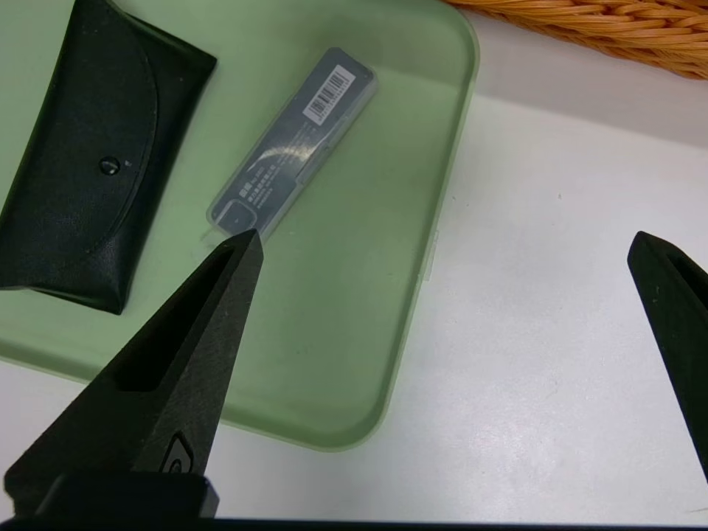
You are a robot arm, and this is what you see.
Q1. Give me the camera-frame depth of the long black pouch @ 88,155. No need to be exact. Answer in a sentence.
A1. Measured from the camera, the long black pouch @ 88,155 is 27 centimeters away.

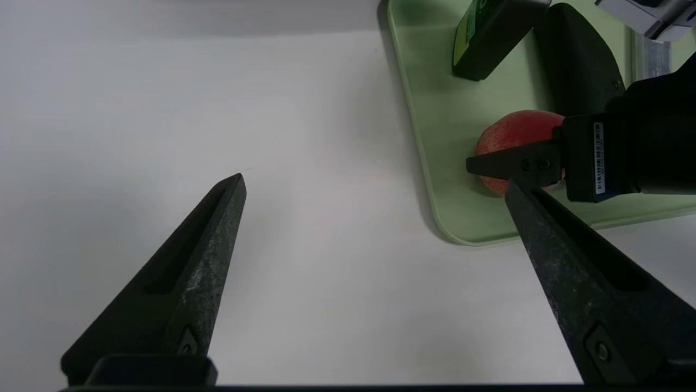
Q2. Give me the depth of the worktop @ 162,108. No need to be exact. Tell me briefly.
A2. Measured from the camera, the worktop @ 162,108 is 29 centimeters away.

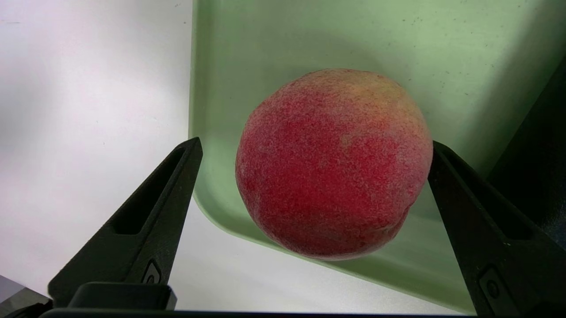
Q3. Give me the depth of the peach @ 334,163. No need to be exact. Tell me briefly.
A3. Measured from the camera, the peach @ 334,163 is 8 centimeters away.

